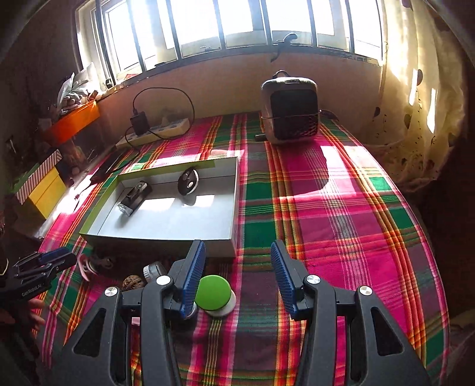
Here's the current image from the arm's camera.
- Suppose the charger moved straight down the image without any sideways drift. Would it end up in the right half of the frame?
- no
- From the point of view of a person staring straight into this camera, is the charger toward their left or right?
- right
- When painting this scene from back to front, would the black round key fob be painted after the charger?
- yes
